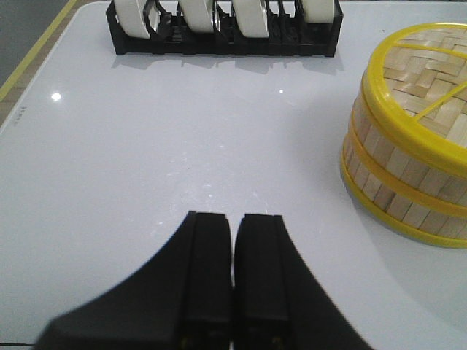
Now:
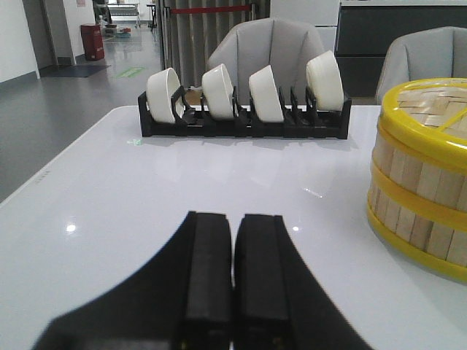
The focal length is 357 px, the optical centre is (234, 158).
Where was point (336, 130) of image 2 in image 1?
[323, 47]
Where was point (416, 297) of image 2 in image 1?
[370, 255]
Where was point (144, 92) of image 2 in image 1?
[112, 4]
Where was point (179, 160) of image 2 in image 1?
[159, 90]
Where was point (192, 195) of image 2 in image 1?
[174, 139]
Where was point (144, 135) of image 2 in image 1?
[117, 53]
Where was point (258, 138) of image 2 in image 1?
[241, 57]
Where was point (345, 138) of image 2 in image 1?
[332, 56]
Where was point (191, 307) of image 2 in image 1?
on the gripper
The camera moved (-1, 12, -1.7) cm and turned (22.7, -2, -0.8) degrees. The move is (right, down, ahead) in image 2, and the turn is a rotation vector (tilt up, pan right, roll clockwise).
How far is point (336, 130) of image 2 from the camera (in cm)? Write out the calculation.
Match in image 1: (323, 47)
Lens distortion: small
Without the rotation = (323, 47) rotated by (-22.7, 2, 0.8) degrees = (333, 193)
Shift in y = 193 − 130 = 63 px
Pixels from centre = 193 − 158 = 35 px
Depth = (focal length × move down − pixels from centre × move ahead) / shift = (357 × 12 − 35 × (-1.7)) / 63 = (4284 − (-59.5)) / 63 = 4343.5 / 63 = 68.9 cm
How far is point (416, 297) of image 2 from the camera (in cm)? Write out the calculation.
Match in image 1: (370, 255)
Lens distortion: small
Without the rotation = (370, 255) rotated by (-22.7, 2, 0.8) degrees = (415, 442)
Shift in y = 442 − 297 = 145 px
Pixels from centre = 442 − 158 = 284 px
Depth = (focal length × move down − pixels from centre × move ahead) / shift = (357 × 12 − 284 × (-1.7)) / 145 = (4284 − (-482.8)) / 145 = 4766.8 / 145 = 32.9 cm
